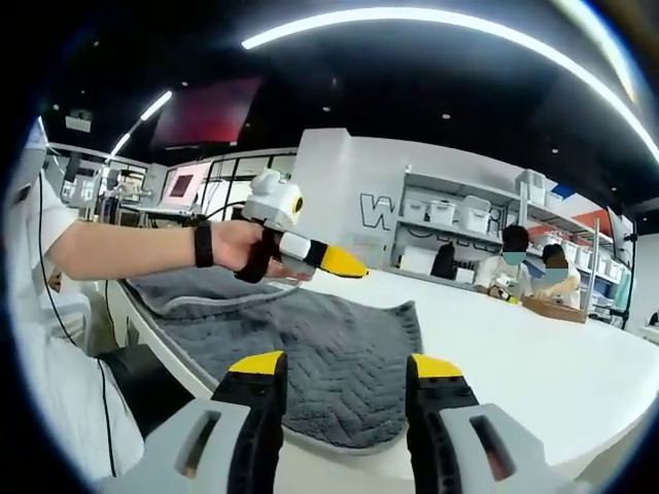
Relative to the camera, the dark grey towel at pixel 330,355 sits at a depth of 0.20 m.
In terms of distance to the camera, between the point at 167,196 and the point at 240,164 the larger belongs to the point at 240,164.
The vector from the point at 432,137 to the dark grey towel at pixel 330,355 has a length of 3.28 m.
